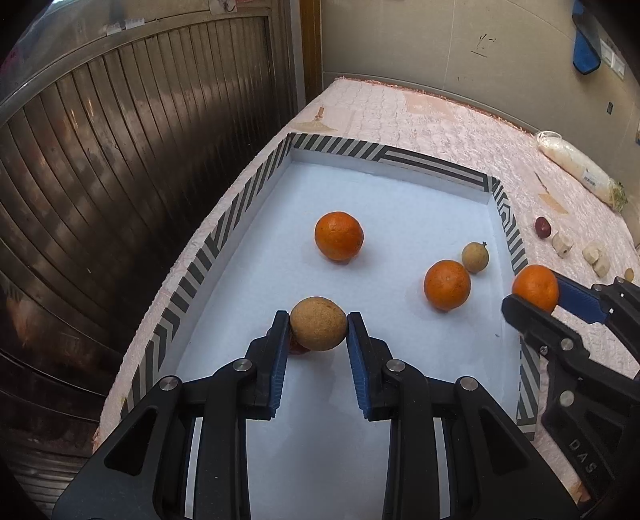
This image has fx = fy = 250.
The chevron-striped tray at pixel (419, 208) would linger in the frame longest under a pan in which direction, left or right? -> right
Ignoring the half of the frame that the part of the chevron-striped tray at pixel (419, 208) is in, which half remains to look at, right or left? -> left
